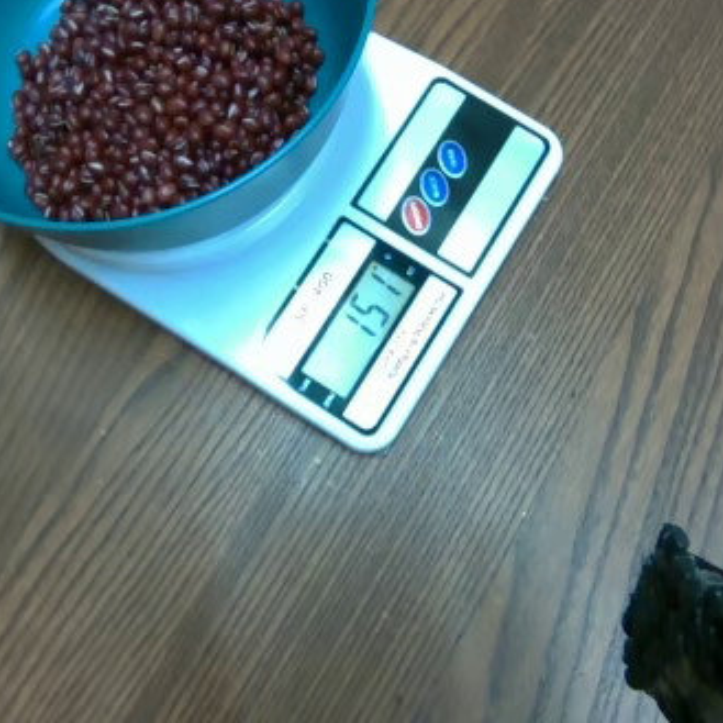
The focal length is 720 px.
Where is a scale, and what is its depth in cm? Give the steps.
Pixel: (321, 297)
Opposite edges: (208, 355), (398, 46)
Span in pixels = √((398 - 208)² + (355 - 46)²) = 363 px
Actual span ≈ 15.1 cm
Distance from the camera = focal length · actual span / span in pixels = 720 · 15.1 / 363 = 30.0 cm
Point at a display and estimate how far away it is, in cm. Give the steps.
Pixel: (357, 330)
Opposite edges: (323, 386), (392, 273)
Span in pixels = √((392 - 323)² + (386 - 273)²) = 132 px
Actual span ≈ 5.1 cm
Distance from the camera = focal length · actual span / span in pixels = 720 · 5.1 / 132 = 27.8 cm
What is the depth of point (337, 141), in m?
0.29
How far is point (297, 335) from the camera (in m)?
0.28
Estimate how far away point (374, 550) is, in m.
0.27
